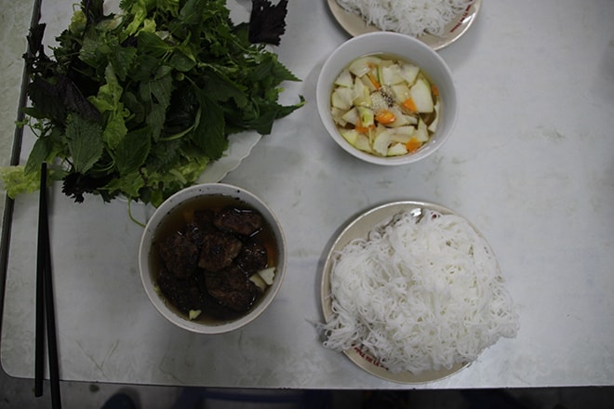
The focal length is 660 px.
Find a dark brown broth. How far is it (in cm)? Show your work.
Pixel: (180, 224)
Endpoints: (190, 199), (239, 317)
Span in pixels = √((239 − 190)² + (317 − 199)²) = 128 px
True span ≈ 12.2 cm
Depth = focal length × true span / span in pixels = 660 × 12.2 / 128 = 62.9 cm
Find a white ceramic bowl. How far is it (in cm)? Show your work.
Pixel: (153, 233)
Endpoints: (174, 323), (241, 189)
Span in pixels = √((241 − 174)² + (323 − 189)²) = 150 px
True span ≈ 13.8 cm
Depth = focal length × true span / span in pixels = 660 × 13.8 / 150 = 60.7 cm
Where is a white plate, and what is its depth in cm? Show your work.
Pixel: (326, 296)
Endpoints: (370, 210), (389, 379)
Span in pixels = √((389 − 370)² + (379 − 210)²) = 170 px
True span ≈ 17.7 cm
Depth = focal length × true span / span in pixels = 660 × 17.7 / 170 = 68.7 cm
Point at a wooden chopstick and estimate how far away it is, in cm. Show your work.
Pixel: (40, 290)
Endpoints: (38, 396), (44, 164)
Span in pixels = √((44 − 38)² + (396 − 164)²) = 232 px
True span ≈ 23.9 cm
Depth = focal length × true span / span in pixels = 660 × 23.9 / 232 = 68.0 cm
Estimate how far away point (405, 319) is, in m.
0.648
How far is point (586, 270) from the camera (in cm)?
72.9
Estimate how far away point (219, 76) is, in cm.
59.4
